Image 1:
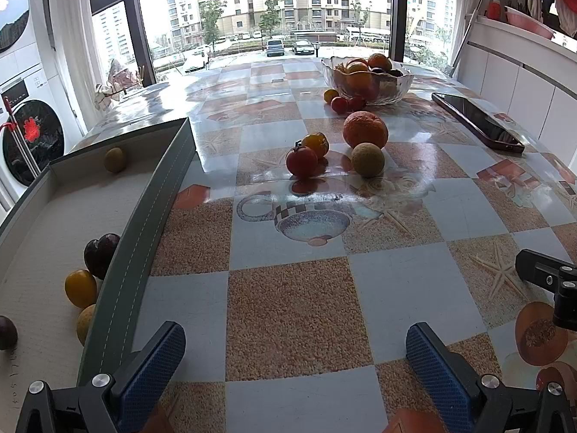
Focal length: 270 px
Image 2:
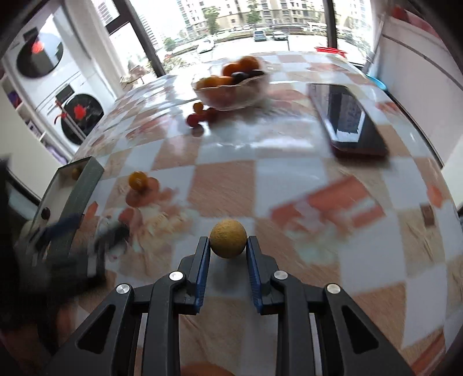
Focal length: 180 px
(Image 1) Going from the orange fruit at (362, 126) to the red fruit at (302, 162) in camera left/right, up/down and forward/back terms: 48 mm to the left, 36 mm down and 10 mm back.
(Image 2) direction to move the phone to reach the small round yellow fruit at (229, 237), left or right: left
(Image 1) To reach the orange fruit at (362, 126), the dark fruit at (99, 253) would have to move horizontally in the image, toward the right.
